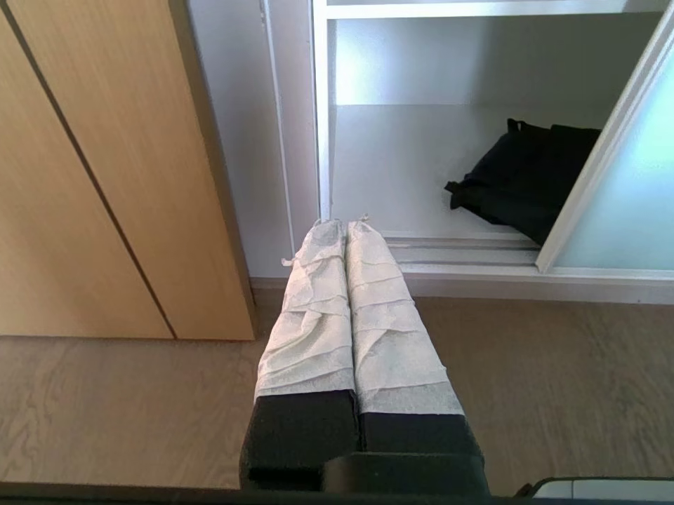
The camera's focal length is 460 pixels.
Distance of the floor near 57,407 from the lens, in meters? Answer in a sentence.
The floor near 57,407 appears at a camera distance of 0.784 meters.
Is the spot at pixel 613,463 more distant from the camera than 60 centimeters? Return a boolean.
true
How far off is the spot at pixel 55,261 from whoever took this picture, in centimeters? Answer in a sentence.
The camera is separated from the spot at pixel 55,261 by 67.1 centimeters.
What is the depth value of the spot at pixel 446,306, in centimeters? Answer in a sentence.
The depth of the spot at pixel 446,306 is 94.0 centimeters.
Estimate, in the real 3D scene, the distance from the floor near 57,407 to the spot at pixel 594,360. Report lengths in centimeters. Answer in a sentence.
distance from the floor near 57,407 to the spot at pixel 594,360 is roughly 98.4 centimeters
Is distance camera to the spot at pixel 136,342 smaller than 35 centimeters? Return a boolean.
false
